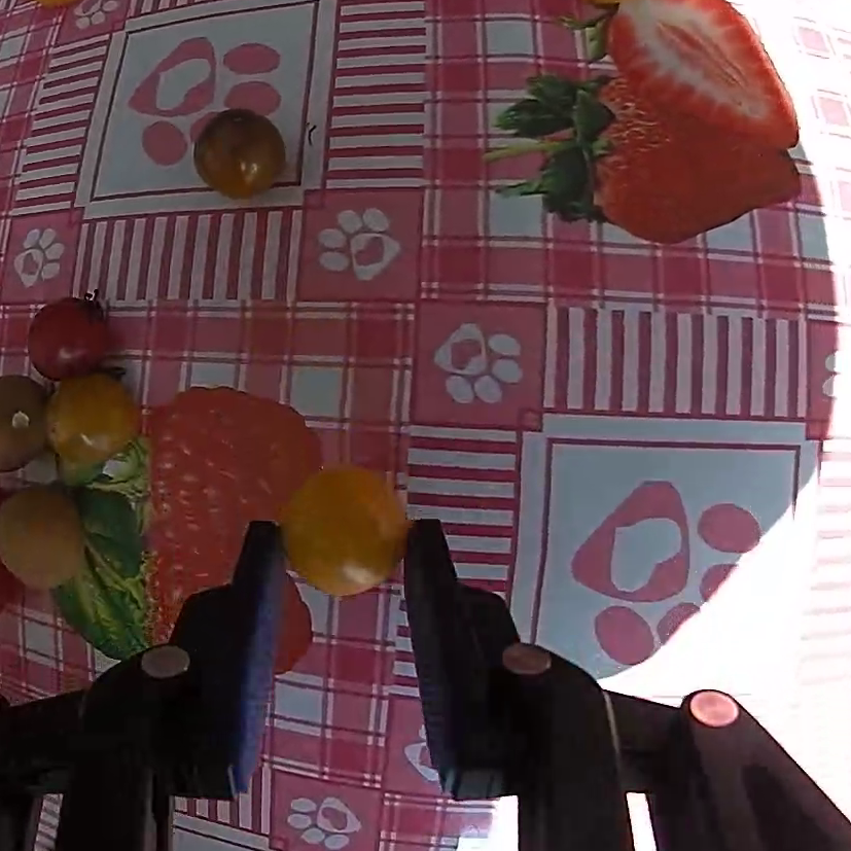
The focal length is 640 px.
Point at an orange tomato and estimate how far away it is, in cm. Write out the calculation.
Pixel: (345, 528)
Endpoints: (332, 466), (357, 594)
Apparent size = √((357 - 332)² + (594 - 466)²) = 130 px
True size ≈ 2.4 cm
Depth = focal length × true size / apparent size = 640 × 2.4 / 130 = 11.8 cm
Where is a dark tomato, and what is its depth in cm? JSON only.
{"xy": [239, 152], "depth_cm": 14.1}
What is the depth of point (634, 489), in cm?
12.9
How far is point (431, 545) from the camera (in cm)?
10.7
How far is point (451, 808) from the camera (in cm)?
13.0
